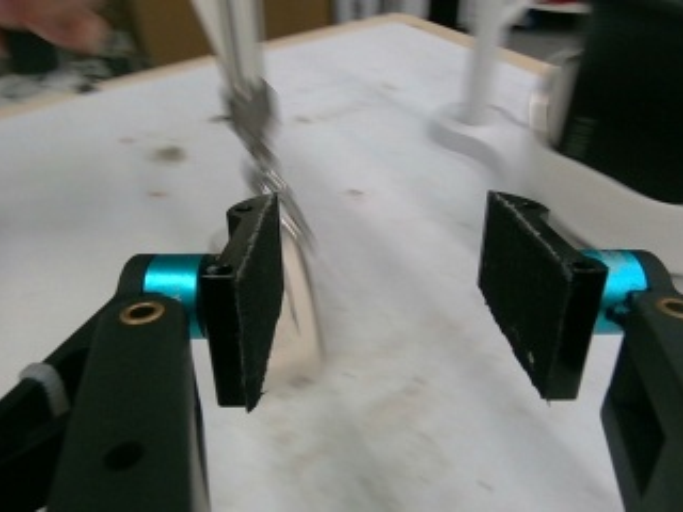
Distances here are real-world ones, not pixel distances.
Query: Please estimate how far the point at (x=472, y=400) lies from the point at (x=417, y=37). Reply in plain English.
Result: Just about 467 millimeters.
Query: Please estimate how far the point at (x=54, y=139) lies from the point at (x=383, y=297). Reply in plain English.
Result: Just about 334 millimeters.
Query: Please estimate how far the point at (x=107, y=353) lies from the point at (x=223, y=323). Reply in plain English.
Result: Just about 19 millimeters.
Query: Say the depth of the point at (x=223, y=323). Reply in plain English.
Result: Estimated at 80 millimeters.
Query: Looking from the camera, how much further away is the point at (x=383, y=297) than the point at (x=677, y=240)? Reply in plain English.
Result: About 59 millimeters.
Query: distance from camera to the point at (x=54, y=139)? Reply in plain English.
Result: The point at (x=54, y=139) sits about 397 millimeters away.
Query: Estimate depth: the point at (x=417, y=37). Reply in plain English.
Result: Its depth is about 536 millimeters.
